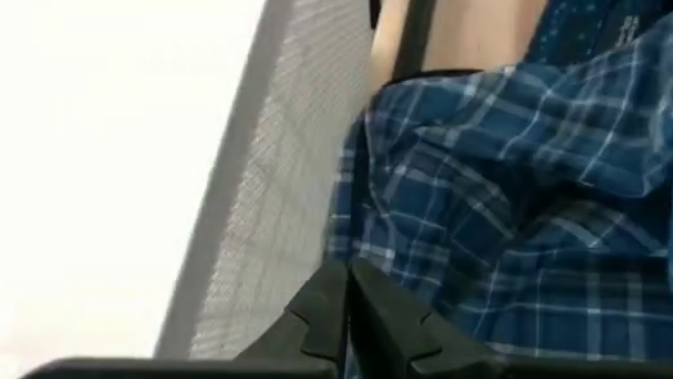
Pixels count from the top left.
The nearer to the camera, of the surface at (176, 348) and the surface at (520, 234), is the surface at (176, 348).
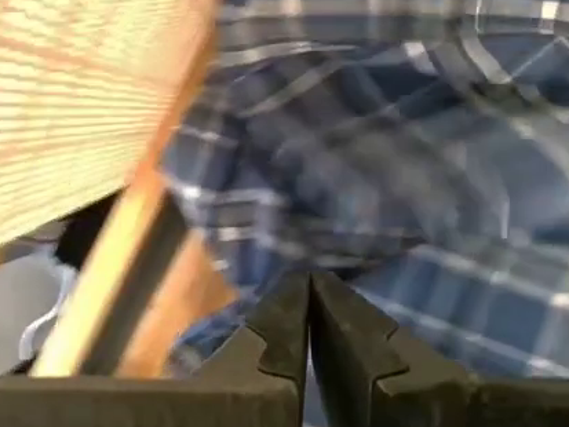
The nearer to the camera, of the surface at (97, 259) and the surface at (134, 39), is the surface at (134, 39).
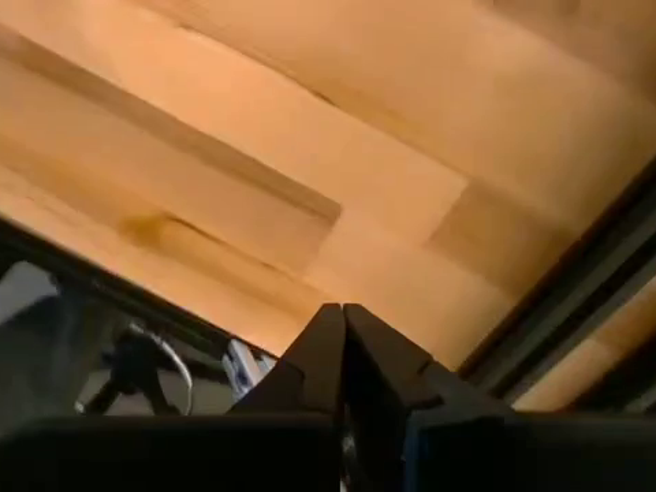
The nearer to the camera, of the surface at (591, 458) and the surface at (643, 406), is the surface at (591, 458).
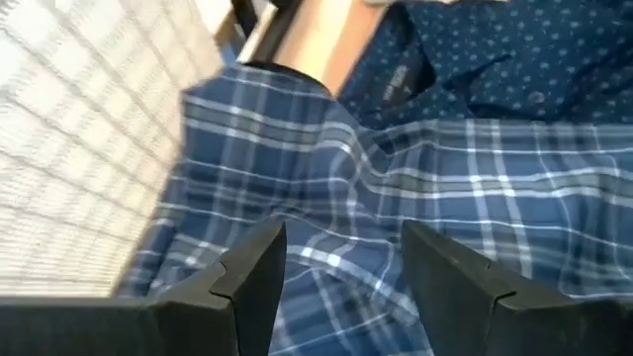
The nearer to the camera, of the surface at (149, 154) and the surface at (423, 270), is the surface at (423, 270).
